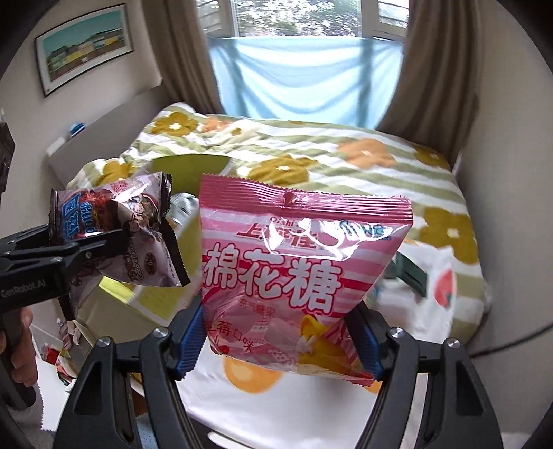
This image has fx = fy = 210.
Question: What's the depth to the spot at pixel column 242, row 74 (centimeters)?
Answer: Estimated at 119.7 centimeters.

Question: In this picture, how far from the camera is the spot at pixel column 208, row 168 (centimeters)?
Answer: It's roughly 40.4 centimeters from the lens.

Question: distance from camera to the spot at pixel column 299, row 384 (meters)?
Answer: Approximately 0.232 meters.

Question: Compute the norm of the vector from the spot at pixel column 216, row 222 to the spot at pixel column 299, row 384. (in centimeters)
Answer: Roughly 25.2 centimeters.

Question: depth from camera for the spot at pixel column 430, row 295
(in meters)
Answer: 0.282 meters or so.

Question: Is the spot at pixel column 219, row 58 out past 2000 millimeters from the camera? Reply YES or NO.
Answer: NO

